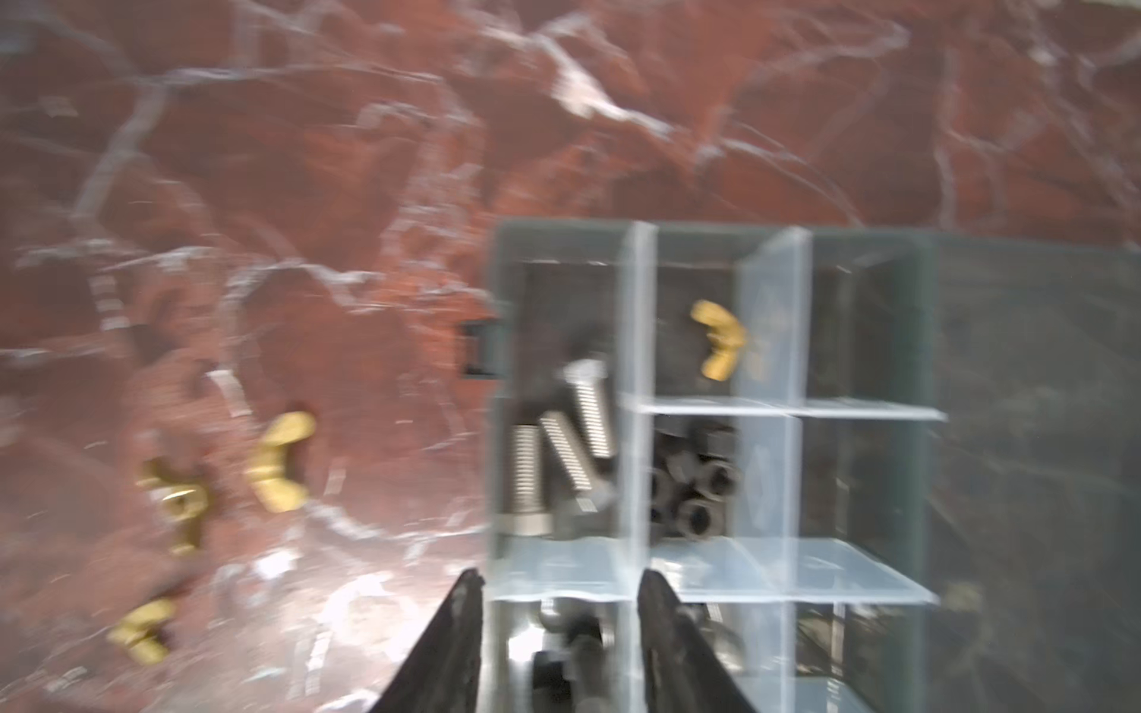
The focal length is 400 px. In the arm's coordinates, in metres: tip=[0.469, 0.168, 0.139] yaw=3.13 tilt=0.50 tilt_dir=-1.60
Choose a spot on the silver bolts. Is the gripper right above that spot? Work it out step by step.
Silver bolts: pixel (574, 457)
Spot straight below the gripper: (559, 467)
Gap right in the picture ≈ 0.008 m
Gap up in the picture ≈ 0.007 m
Picture right, in the arm's axes = (cos(yaw), sin(yaw)) = (cos(3.13), sin(3.13)) = (-1.000, 0.012)
Picture up, in the arm's axes = (-sin(yaw), cos(yaw)) = (-0.012, -1.000)
Move = gap right × picture right + gap up × picture up = 0.008 × (-1.000, 0.012) + 0.007 × (-0.012, -1.000) = (-0.008, -0.007) m
Target = tip + move = (0.469, 0.168) + (-0.008, -0.007) = (0.461, 0.161) m
Distance to move = √((-0.008)² + (-0.007)²) = 0.011 m
Lined up (within 0.02 m)? 0.011 < 0.02, so yes
